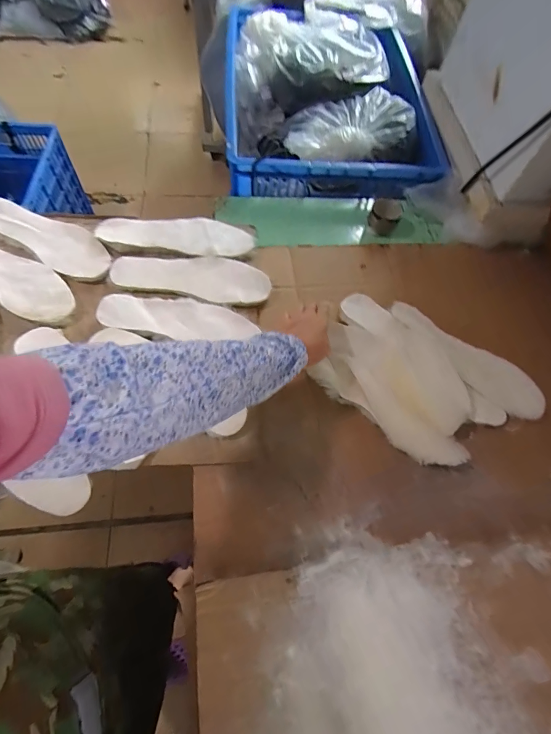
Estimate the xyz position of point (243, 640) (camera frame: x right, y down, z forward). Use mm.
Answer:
(-35, 300, 392)

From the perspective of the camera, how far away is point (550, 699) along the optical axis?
1.190ft

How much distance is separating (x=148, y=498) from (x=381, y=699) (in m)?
0.943

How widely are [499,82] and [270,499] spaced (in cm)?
89.8

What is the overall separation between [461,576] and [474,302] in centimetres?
47.9

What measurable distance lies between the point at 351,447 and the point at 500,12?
842mm

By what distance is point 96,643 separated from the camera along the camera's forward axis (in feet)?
1.362

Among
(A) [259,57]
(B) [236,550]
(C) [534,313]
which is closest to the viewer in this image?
(B) [236,550]

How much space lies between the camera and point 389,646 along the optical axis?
1.285ft

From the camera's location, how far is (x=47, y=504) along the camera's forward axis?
47.0cm

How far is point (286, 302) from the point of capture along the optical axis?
0.661m

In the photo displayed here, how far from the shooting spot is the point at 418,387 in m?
0.551

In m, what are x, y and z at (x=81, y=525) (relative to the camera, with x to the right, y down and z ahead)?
(-0.600, 0.490, 1.107)

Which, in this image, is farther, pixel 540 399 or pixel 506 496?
pixel 540 399

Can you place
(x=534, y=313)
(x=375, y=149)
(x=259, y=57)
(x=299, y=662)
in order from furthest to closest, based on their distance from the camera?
1. (x=259, y=57)
2. (x=375, y=149)
3. (x=534, y=313)
4. (x=299, y=662)

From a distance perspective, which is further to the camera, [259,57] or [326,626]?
[259,57]

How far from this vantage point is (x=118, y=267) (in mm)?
630

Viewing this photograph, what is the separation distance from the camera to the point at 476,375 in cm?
57.2

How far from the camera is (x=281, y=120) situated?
1001 mm

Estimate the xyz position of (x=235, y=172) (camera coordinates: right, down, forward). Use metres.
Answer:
(-0.082, -0.396, 0.731)

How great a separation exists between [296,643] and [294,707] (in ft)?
0.178

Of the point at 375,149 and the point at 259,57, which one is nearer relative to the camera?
the point at 375,149

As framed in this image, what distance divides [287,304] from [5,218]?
1.730ft
